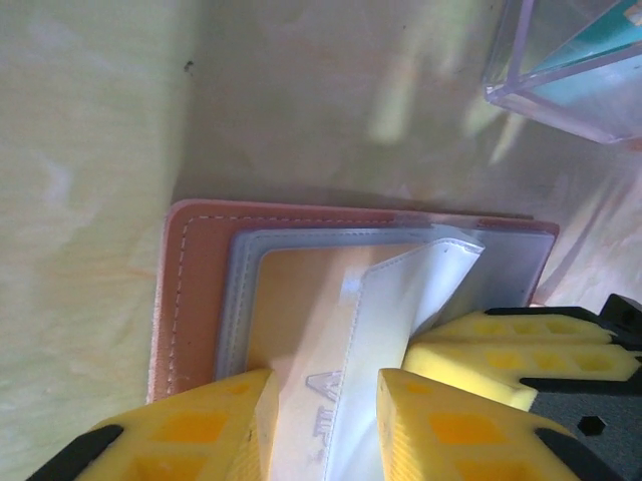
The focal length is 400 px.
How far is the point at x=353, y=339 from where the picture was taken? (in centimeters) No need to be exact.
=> 11
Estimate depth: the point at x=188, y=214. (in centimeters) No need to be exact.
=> 7
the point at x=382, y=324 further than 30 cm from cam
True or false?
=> False
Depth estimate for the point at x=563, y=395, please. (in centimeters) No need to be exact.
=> 10
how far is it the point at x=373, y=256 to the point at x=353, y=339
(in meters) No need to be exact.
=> 0.03
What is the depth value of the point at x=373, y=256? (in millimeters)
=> 107
